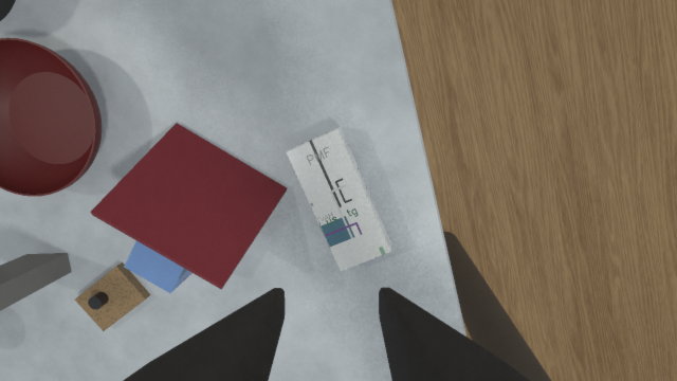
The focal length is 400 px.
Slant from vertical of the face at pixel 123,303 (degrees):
90°
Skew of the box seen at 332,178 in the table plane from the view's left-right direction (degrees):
66°
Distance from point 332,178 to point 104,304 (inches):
10.4 inches
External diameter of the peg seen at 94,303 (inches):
0.5 inches
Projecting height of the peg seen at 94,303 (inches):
0.4 inches
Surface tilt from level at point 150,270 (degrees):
0°
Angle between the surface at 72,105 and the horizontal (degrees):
0°
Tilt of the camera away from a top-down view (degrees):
13°
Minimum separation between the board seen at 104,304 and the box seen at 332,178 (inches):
7.8 inches
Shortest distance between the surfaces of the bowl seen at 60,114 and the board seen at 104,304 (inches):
3.5 inches
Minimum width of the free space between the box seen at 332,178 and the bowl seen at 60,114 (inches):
6.3 inches
